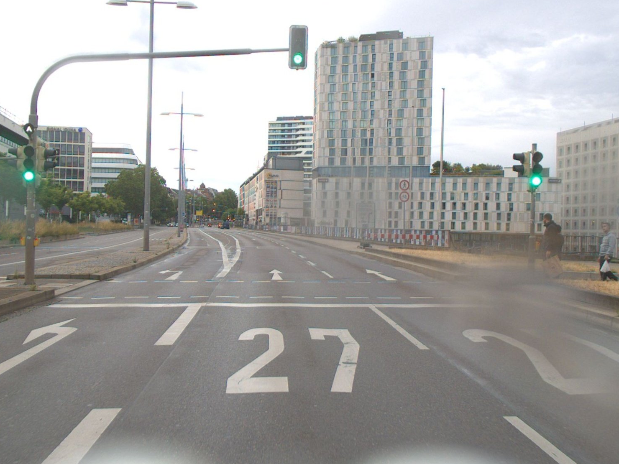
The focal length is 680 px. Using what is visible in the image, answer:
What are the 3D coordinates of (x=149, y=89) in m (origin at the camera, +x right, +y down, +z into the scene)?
(-8.28, -7.06, 34.70)

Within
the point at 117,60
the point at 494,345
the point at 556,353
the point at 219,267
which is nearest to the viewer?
the point at 556,353

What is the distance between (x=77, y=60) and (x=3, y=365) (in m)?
10.6

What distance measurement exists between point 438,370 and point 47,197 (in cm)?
6487

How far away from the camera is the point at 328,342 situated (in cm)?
903

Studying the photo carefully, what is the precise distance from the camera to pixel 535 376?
7.07 m

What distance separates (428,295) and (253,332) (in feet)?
20.8

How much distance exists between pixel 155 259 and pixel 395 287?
50.0ft

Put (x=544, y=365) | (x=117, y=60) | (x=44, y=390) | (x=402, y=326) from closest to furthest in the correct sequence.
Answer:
(x=44, y=390)
(x=544, y=365)
(x=402, y=326)
(x=117, y=60)

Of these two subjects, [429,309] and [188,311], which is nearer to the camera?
[188,311]

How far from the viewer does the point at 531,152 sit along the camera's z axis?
16996 mm

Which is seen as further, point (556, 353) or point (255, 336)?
point (255, 336)

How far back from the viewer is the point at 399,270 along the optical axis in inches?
920

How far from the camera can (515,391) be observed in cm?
636

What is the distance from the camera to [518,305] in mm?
13320

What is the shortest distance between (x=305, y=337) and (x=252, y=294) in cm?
600

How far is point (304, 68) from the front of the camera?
1640cm

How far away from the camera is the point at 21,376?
684 cm

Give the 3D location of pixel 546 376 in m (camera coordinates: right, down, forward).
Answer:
(2.44, 1.42, 7.06)

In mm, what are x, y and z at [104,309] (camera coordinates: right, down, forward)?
(-3769, 1357, 12345)

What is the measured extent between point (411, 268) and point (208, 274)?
24.7 ft

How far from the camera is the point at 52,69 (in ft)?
52.9

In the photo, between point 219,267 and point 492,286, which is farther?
point 219,267
